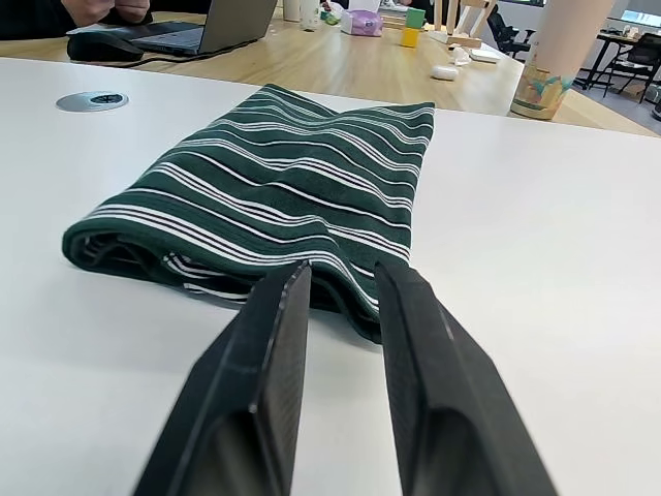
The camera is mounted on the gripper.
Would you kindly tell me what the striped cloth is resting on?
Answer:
The striped cloth is resting on a white table.
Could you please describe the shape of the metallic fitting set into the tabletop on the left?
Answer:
Round, like a flat disc.
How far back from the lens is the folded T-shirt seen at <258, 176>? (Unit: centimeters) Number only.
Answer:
19.2
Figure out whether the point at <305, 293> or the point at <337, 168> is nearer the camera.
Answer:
point at <305, 293>
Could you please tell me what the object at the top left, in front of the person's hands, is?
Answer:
It is an open laptop.
